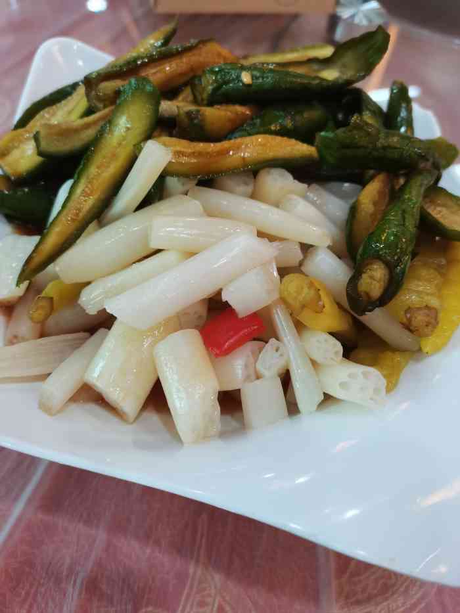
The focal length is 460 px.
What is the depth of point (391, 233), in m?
0.23
